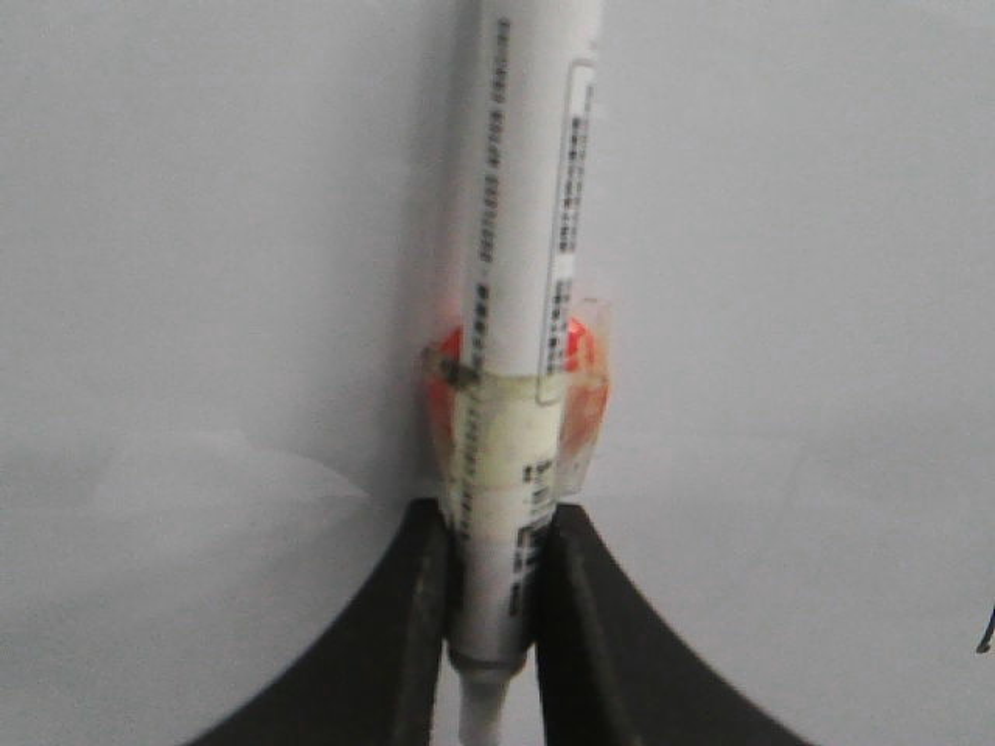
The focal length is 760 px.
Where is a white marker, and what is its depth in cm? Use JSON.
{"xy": [537, 42], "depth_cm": 9.1}
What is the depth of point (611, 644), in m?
0.077
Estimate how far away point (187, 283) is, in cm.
10.8
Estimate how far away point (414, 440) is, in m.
0.125
